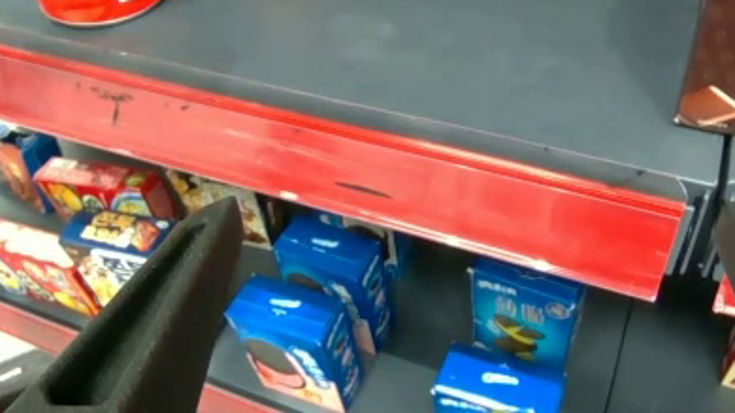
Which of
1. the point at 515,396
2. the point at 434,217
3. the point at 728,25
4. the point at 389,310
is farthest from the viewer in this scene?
the point at 389,310

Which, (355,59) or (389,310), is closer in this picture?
(355,59)

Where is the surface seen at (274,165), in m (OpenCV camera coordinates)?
(-0.041, -0.018, 0.287)

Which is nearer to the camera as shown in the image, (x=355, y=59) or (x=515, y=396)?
(x=355, y=59)

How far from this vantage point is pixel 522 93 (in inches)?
10.30

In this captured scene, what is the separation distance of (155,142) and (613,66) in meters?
0.214

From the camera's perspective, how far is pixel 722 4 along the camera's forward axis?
194 mm

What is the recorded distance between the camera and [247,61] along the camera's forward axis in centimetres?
30.4

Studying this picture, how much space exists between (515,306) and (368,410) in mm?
171

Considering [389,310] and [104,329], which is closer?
[104,329]

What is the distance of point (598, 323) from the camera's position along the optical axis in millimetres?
614

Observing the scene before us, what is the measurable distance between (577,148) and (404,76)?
8.8cm

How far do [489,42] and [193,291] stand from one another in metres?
0.227

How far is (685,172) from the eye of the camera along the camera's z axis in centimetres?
21.5

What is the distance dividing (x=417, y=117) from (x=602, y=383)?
0.428m

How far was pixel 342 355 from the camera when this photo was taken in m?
0.546

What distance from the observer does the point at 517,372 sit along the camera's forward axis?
0.464 m

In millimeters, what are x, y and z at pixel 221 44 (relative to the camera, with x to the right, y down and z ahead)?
(-70, -78, 317)

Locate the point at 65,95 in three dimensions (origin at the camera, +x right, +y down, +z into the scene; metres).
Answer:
(-0.146, -0.054, 0.325)

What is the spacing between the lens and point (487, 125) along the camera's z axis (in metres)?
0.249

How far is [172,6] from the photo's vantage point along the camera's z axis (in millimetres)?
349

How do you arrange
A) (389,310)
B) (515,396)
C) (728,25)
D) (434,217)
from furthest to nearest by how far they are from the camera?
(389,310)
(515,396)
(434,217)
(728,25)

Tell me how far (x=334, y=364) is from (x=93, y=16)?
32.6 cm
